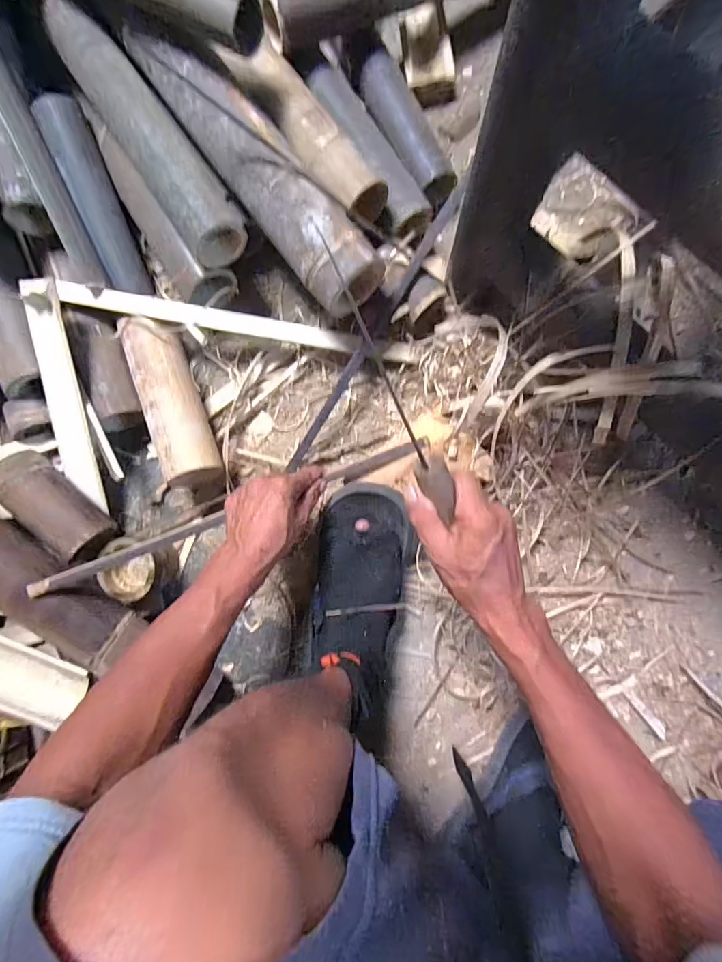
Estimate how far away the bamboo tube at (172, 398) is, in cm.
59.1
